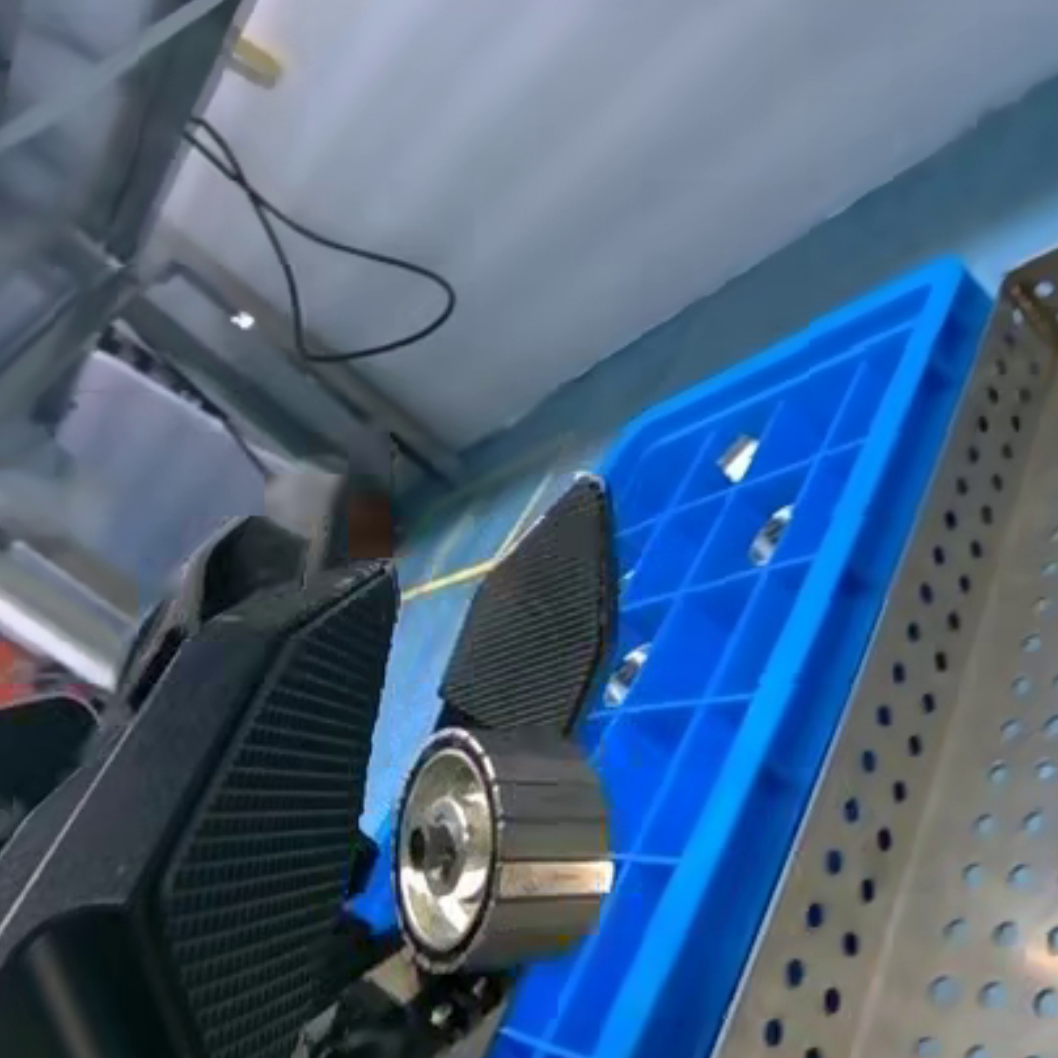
Input: Do you know how wide the metal roller is?
Output: 3.6 centimetres
